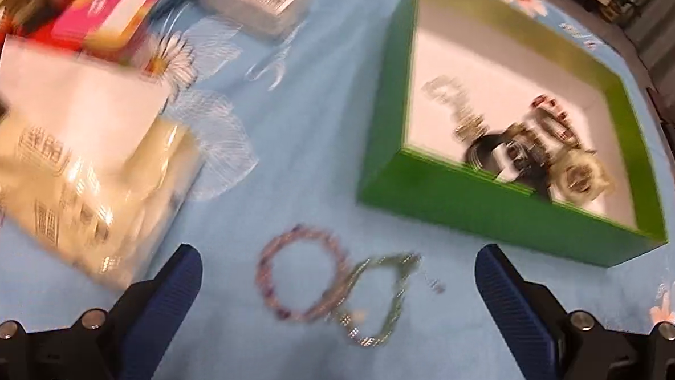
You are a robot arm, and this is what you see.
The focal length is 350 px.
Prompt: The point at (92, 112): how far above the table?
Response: about 63 mm

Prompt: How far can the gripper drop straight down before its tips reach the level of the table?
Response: about 75 mm

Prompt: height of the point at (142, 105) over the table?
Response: about 66 mm

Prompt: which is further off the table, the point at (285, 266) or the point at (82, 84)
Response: the point at (82, 84)

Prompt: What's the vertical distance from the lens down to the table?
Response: about 201 mm

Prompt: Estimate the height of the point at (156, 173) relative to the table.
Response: about 46 mm

